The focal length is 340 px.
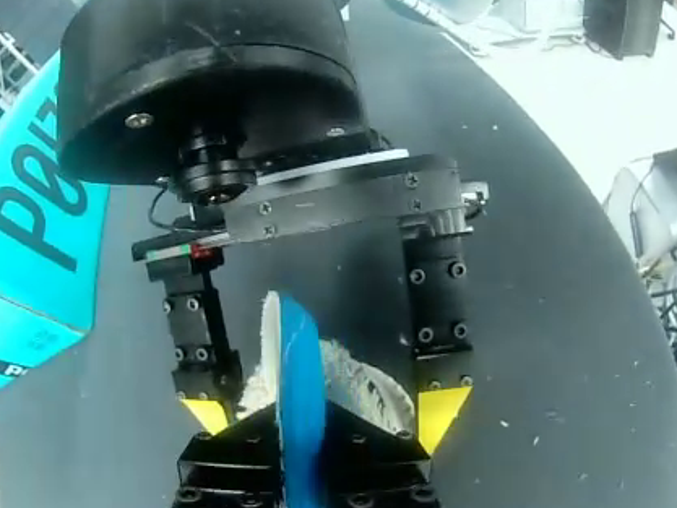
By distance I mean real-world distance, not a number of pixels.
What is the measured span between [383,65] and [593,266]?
23.1 centimetres

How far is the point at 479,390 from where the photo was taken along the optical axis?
14.2 cm

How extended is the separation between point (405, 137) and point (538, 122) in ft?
0.327

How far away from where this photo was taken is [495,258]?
0.169 metres

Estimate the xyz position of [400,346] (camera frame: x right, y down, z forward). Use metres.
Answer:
(0.031, 0.045, 0.163)

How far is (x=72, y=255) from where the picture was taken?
0.778ft

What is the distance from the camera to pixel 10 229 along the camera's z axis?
0.571 ft

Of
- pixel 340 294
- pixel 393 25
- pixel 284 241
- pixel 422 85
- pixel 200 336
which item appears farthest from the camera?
pixel 393 25

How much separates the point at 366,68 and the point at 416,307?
24.7 cm

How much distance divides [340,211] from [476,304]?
0.098m

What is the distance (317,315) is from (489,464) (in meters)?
0.118

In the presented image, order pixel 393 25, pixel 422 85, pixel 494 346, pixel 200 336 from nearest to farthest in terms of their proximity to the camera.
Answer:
1. pixel 200 336
2. pixel 494 346
3. pixel 422 85
4. pixel 393 25

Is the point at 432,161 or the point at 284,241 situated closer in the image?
the point at 432,161

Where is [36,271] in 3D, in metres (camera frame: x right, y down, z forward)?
(-0.235, 0.008, 0.192)

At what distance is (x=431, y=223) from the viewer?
10.5 centimetres

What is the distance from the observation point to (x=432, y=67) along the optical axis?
0.836ft

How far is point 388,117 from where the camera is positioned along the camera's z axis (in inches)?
9.36

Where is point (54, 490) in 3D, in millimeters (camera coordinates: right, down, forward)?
(-250, 209, 169)

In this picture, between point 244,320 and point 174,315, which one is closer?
point 174,315

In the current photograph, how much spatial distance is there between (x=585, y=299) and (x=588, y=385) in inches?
1.73

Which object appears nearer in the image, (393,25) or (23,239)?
(23,239)

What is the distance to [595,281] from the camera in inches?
5.76

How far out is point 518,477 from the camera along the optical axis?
0.382ft
